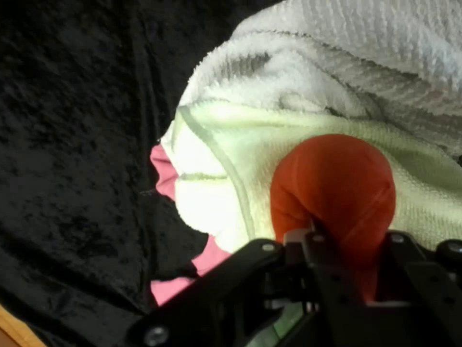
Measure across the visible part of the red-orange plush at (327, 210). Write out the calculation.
Physical size ≈ 5.2 cm
Endpoints: (270, 197), (388, 225)
Size in pixels = sqrt((388 - 270)^2 + (225 - 197)^2) = 121 px
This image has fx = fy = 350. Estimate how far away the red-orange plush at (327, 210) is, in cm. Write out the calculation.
Distance from the camera = focal length * physical size / size in pixels = 350 * 5.2 / 121 = 15.0 cm
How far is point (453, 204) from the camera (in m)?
0.156
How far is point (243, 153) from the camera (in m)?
0.182
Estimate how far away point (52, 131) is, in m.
0.316
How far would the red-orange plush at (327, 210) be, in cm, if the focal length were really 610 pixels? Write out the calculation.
Distance from the camera = focal length * physical size / size in pixels = 610 * 5.2 / 121 = 26.2 cm
